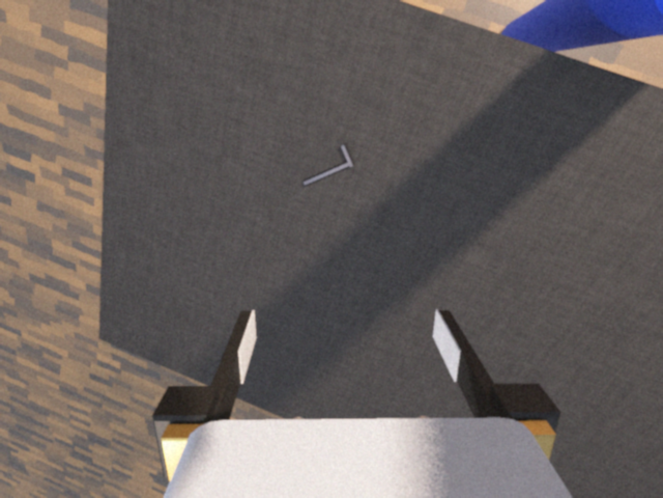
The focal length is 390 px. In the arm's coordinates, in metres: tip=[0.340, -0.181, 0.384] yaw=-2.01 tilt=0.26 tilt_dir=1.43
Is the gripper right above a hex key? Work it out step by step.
Hex key: pixel (333, 169)
Spot straight below the gripper: (396, 175)
Error right in the picture ≈ -0.071 m
Error up in the picture ≈ 0.004 m
Picture right, in the arm's axes = (cos(yaw), sin(yaw)) = (cos(-2.01), sin(-2.01)) = (-0.425, -0.905)
Picture up, in the arm's axes = (-sin(yaw), cos(yaw)) = (0.905, -0.425)
Move = error right · picture right + error up · picture up = -0.071 · (-0.425, -0.905) + 0.004 · (0.905, -0.425) = (0.034, 0.063) m
Goal = tip + move = (0.340, -0.181) + (0.034, 0.063) = (0.374, -0.118) m
Length of the move = √(0.034² + 0.063²) = 0.072 m
Lined up (within 0.02 m)? 0.072 ≥ 0.02, so no
